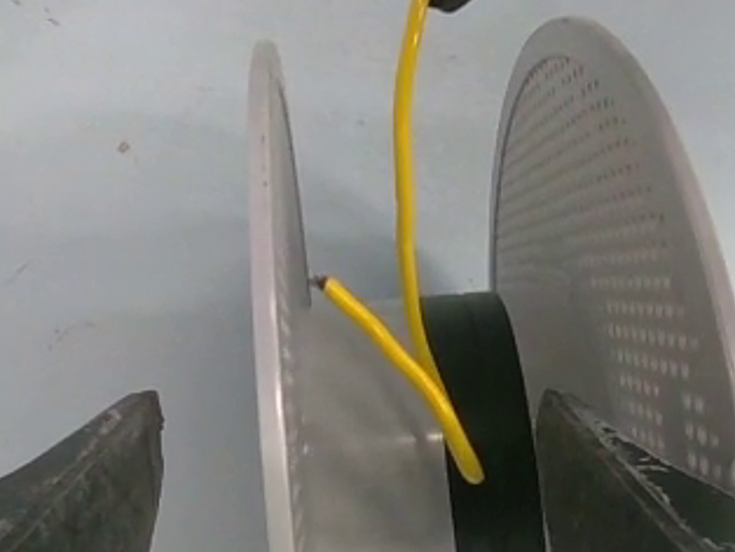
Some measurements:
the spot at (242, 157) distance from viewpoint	33.4 cm.
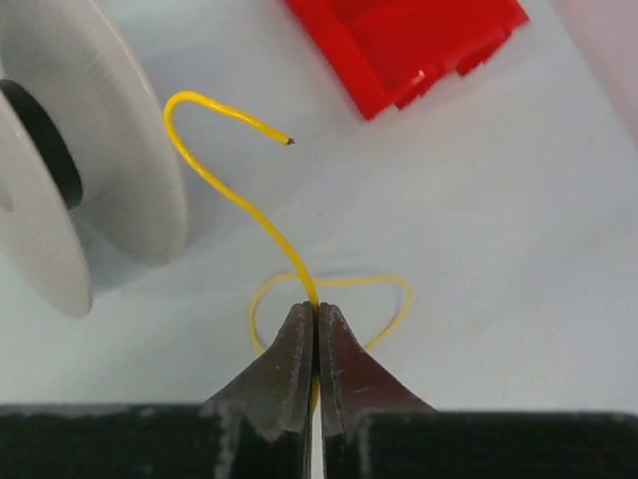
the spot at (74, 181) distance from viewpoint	30.0 cm.
